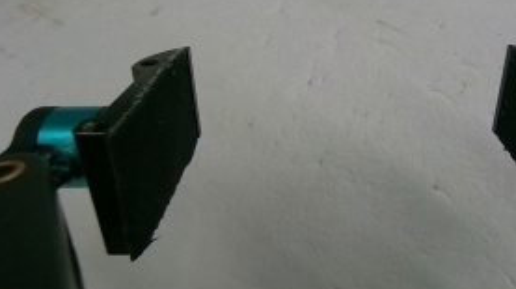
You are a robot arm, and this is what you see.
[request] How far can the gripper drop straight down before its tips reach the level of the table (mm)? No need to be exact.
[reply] 27 mm
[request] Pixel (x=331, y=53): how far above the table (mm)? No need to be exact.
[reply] 0 mm
